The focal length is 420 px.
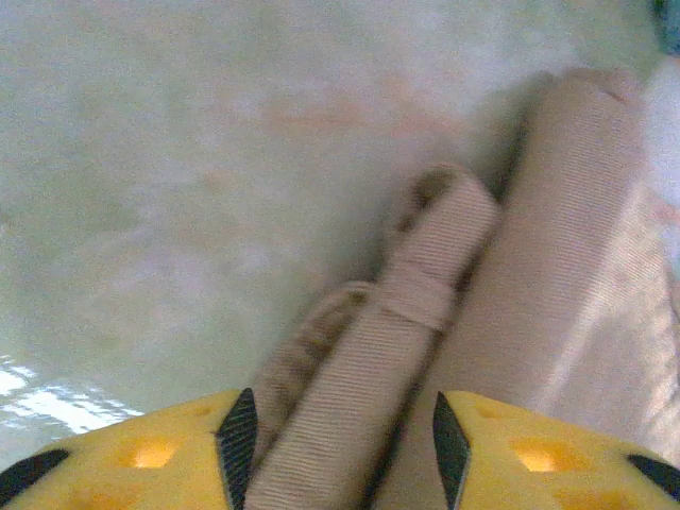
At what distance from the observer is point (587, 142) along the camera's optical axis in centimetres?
15.1

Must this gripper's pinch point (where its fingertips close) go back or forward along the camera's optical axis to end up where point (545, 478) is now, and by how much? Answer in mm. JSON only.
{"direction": "back", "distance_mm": 37}

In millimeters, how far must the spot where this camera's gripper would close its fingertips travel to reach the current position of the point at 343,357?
30

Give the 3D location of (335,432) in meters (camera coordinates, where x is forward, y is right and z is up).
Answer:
(0.124, -0.001, -0.053)

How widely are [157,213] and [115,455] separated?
0.201 feet

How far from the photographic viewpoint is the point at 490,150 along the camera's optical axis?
167 millimetres

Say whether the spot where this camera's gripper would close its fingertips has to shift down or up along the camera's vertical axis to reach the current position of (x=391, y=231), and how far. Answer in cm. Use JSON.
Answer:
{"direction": "up", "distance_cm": 3.8}

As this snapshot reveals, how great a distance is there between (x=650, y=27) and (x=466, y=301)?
0.593 feet

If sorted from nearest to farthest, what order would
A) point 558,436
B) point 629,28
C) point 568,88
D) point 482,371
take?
point 558,436, point 482,371, point 568,88, point 629,28

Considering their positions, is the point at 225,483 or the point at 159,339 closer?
the point at 225,483

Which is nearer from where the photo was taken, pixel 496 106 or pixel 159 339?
pixel 159 339

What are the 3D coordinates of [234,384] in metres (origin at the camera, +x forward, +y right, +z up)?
(0.132, -0.033, -0.041)

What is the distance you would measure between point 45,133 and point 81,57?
19 millimetres

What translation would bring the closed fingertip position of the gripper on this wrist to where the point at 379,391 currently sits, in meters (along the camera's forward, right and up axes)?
(0.033, 0.011, -0.012)

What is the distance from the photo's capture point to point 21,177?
0.302 feet

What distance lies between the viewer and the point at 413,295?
0.130 meters

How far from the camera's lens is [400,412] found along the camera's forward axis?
133mm

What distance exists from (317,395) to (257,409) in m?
0.024

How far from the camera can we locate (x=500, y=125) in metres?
0.167

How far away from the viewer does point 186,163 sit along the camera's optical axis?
4.31 inches

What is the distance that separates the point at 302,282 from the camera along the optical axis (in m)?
0.136

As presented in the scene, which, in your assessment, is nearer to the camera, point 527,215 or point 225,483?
point 225,483

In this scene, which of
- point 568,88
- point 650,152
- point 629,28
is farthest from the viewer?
point 650,152

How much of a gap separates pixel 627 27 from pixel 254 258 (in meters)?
0.206

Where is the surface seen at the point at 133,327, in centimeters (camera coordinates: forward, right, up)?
(11.2, -5.6, -2.0)

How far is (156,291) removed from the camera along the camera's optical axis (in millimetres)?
113

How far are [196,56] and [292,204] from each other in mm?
47
